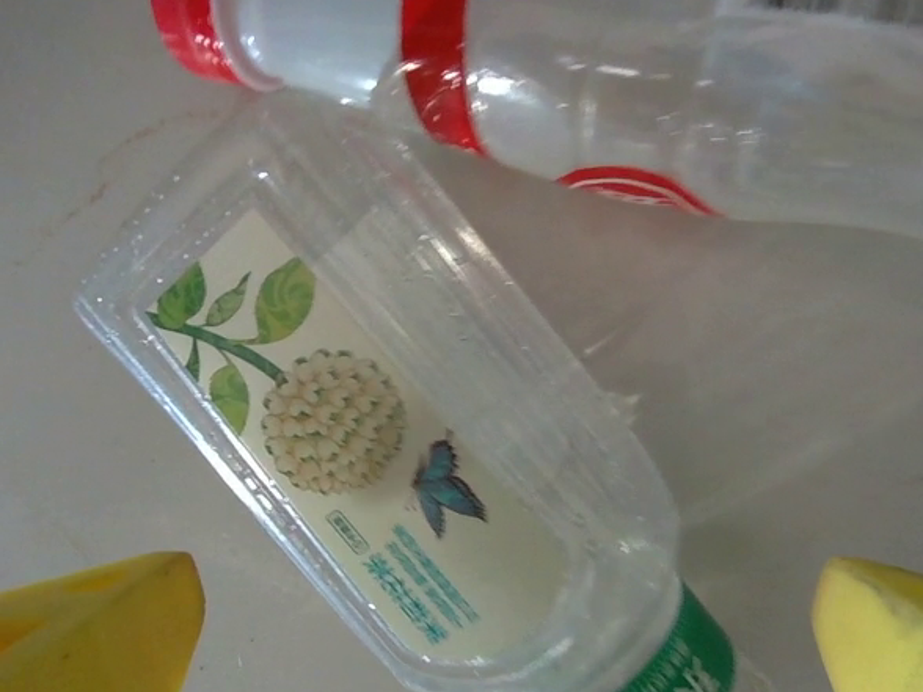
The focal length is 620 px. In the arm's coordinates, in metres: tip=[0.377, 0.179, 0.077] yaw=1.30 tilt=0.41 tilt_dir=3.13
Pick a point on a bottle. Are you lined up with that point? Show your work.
Bottle: pixel (710, 102)
Where the gripper would land: (508, 584)
Error right in the picture ≈ 0.030 m
Error up in the picture ≈ 0.074 m
Picture right, in the arm's axes = (cos(yaw), sin(yaw)) = (cos(1.30), sin(1.30)) = (0.267, 0.964)
Picture up, in the arm's axes = (-sin(yaw), cos(yaw)) = (-0.964, 0.267)
Move = error right × picture right + error up × picture up = 0.030 × (0.267, 0.964) + 0.074 × (-0.964, 0.267) = (-0.063, 0.049) m
Goal = tip + move = (0.377, 0.179) + (-0.063, 0.049) = (0.314, 0.228) m
Length of the move = √((-0.063)² + 0.049²) = 0.080 m
Lined up (within 0.02 m)? 0.080 ≥ 0.02, so no
